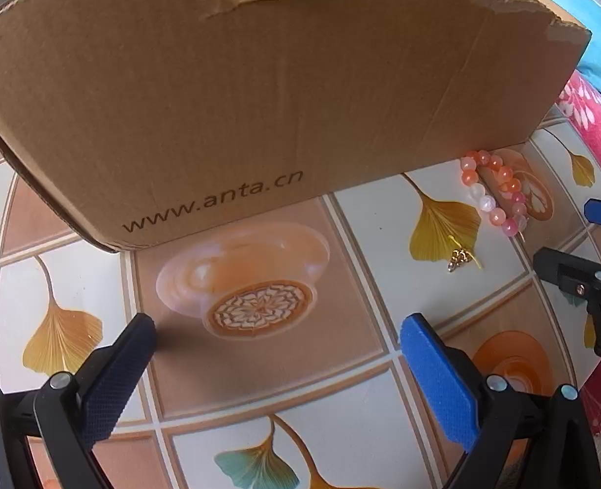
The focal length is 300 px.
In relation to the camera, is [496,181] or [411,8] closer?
[411,8]

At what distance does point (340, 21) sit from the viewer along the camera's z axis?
0.06 m

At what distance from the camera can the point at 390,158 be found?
0.14m

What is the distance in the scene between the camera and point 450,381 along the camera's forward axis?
75mm

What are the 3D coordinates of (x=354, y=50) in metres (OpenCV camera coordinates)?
(0.017, -0.056, 0.075)

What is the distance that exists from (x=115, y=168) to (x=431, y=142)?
141mm

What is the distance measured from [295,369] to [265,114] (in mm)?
92

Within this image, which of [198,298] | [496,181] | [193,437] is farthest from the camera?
[496,181]

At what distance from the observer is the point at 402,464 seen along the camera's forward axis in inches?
3.69

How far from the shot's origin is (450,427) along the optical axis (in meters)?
0.07

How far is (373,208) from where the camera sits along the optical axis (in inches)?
5.74

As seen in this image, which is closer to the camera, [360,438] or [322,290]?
[360,438]

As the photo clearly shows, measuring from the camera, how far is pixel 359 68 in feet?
0.27

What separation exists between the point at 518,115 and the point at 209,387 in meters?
0.23

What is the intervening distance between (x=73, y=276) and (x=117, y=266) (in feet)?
0.09

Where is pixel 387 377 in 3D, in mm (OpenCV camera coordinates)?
(36, 54, 111)

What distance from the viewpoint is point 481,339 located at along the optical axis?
119 mm

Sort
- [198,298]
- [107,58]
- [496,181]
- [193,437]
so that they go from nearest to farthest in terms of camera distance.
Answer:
[107,58], [193,437], [198,298], [496,181]

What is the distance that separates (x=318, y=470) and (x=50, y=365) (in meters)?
0.13

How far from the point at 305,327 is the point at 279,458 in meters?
0.06

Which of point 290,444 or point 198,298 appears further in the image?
point 198,298

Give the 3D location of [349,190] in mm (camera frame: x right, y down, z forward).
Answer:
(25, -27, 150)

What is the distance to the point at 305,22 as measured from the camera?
0.201 feet
